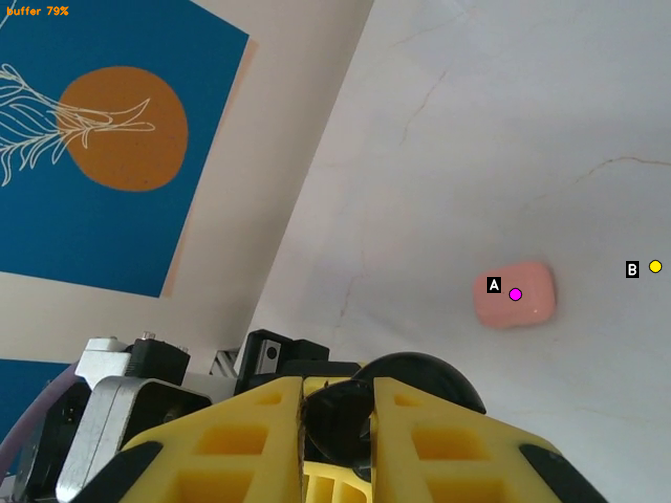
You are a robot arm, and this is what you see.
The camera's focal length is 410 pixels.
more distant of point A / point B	point A
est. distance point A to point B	3.2 inches
